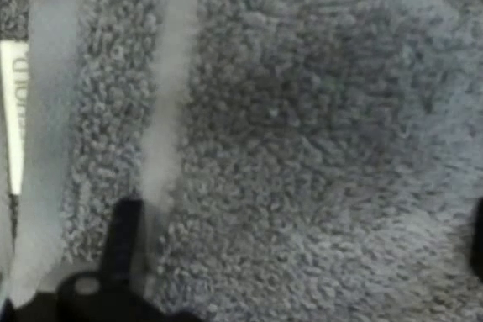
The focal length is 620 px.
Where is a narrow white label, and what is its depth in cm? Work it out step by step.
Location: (12, 109)
Edge pixels: (13, 40), (13, 195)
Span in the image = 195 - 40 = 155 px
Physical span ~ 3.9 cm
Depth = focal length * physical span / span in the image = 620 * 3.9 / 155 = 15.6 cm
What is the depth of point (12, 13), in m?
0.147
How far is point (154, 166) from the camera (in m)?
0.155
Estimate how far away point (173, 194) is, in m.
0.157
